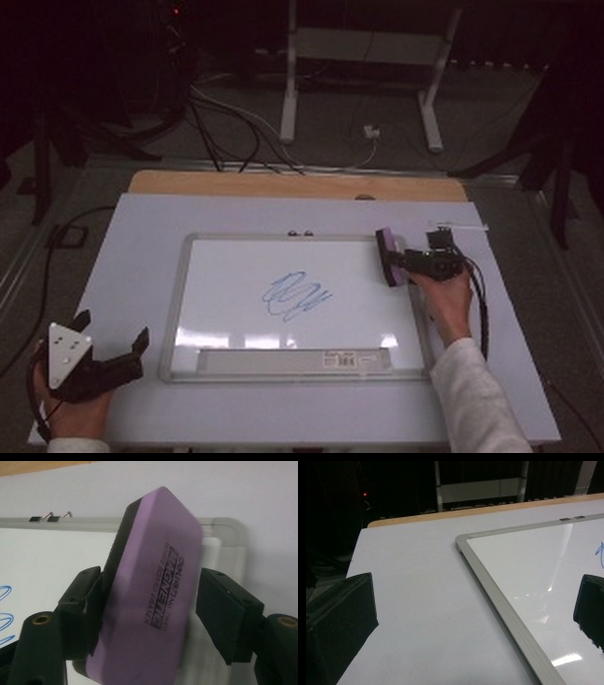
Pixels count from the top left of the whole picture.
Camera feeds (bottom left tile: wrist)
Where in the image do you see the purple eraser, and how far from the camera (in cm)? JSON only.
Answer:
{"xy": [151, 586], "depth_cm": 9.1}

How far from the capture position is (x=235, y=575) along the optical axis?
13.9 centimetres

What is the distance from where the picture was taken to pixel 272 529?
157 mm

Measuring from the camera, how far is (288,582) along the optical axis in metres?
0.137

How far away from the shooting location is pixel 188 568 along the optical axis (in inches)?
4.75

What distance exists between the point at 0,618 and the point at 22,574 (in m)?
0.049

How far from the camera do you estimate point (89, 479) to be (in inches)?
10.54

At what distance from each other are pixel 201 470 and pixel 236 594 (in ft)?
0.575

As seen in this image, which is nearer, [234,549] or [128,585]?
[128,585]

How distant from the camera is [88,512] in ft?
0.769

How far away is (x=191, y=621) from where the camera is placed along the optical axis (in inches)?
4.78

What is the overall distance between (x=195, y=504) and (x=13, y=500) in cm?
29.9

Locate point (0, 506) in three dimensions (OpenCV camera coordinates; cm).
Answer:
(-25.4, -11.4, 32.1)

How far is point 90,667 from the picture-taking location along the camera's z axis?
0.251ft

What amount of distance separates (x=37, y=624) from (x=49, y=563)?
159 millimetres

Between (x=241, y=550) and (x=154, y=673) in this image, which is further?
(x=241, y=550)

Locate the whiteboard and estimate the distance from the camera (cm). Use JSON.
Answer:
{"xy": [2, 559], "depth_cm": 23.0}

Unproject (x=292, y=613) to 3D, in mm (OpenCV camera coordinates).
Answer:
(85, 24, 129)

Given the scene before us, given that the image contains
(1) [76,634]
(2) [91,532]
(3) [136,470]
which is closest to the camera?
(1) [76,634]
